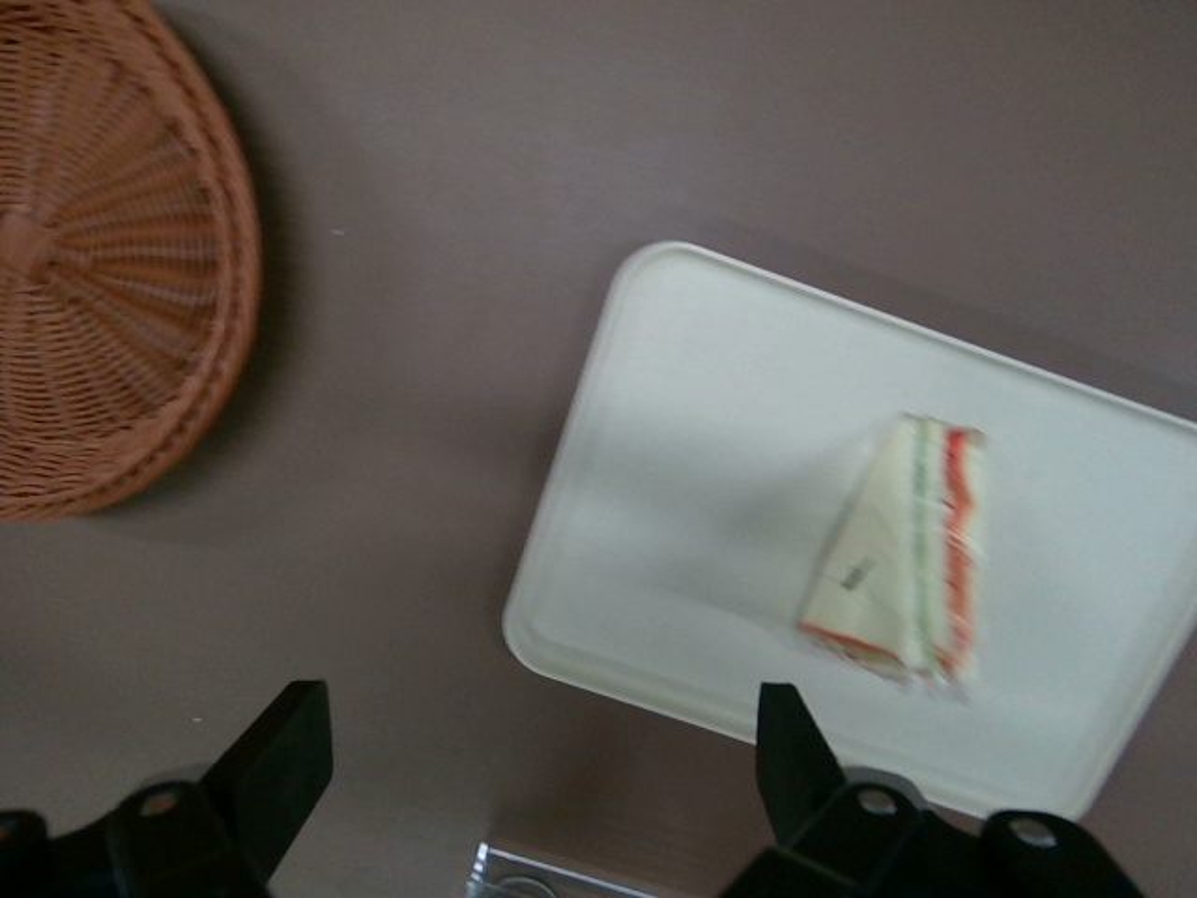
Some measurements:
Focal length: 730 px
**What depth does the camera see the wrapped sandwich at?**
approximately 432mm

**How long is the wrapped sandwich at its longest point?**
approximately 159mm

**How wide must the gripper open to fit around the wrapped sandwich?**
approximately 85mm

